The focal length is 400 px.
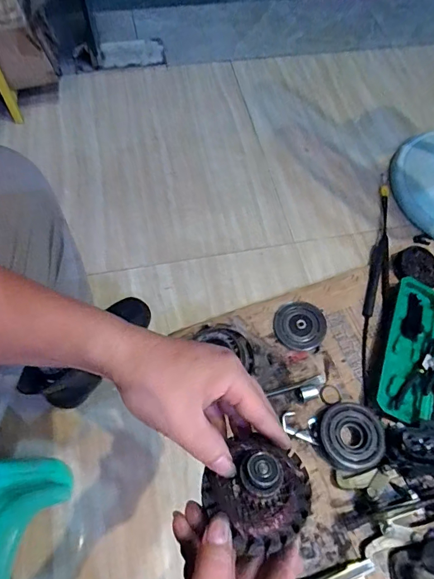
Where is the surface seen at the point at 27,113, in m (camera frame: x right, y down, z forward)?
(-0.520, -0.483, 1.107)

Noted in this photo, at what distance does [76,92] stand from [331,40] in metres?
0.939

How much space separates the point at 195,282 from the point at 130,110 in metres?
0.584

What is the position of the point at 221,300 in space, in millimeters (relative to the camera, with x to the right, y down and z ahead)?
(10, 24, 883)

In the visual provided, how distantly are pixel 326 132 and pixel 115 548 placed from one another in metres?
1.088

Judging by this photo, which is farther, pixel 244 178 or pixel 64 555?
pixel 244 178

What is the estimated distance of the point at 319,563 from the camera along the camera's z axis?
648 mm

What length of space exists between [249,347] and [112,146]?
2.412ft

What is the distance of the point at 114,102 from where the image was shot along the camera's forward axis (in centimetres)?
112.9

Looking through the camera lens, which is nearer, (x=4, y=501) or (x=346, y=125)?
(x=4, y=501)

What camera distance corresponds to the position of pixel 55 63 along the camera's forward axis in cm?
99.3

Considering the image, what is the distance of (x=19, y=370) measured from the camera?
0.425 m

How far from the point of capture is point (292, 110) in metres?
1.189

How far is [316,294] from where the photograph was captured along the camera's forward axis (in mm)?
873

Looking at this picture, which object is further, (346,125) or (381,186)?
(346,125)

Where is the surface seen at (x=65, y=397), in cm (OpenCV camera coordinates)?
(-25.2, 18.0, 67.1)

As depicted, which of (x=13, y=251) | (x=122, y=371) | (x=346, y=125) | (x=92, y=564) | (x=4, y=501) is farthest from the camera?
(x=346, y=125)

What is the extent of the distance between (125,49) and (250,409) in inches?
53.28

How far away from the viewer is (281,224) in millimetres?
981

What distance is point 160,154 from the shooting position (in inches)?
41.16

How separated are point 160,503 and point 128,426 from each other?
14.2 centimetres

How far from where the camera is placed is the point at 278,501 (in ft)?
0.922

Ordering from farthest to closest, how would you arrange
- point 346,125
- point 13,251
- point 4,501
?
point 346,125 → point 4,501 → point 13,251
